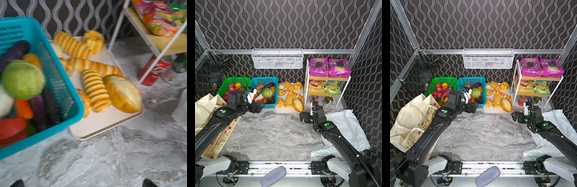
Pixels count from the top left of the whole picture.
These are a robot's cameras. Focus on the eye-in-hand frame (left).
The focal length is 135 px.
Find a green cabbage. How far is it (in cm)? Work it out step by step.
Position in the image: (23, 79)
Endpoints: (14, 98), (31, 63)
Size in pixels = √((31 − 14)² + (98 − 63)²) = 39 px
Real size ≈ 9.0 cm
Depth = focal length × real size / size in pixels = 135 × 9.0 / 39 = 31.2 cm
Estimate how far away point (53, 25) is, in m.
0.48
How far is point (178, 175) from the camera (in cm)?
39.4
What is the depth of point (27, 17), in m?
0.41
